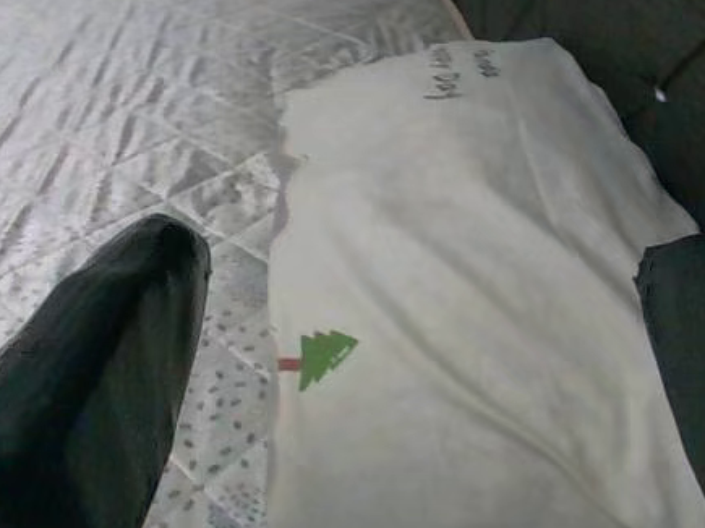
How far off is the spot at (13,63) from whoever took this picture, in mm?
972 millimetres
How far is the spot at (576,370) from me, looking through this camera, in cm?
35.0 centimetres
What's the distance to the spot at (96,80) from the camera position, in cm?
93.5 centimetres
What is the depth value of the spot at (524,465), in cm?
33.4 centimetres
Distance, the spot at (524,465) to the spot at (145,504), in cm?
28.2 centimetres
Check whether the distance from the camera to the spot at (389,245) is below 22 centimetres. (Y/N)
N
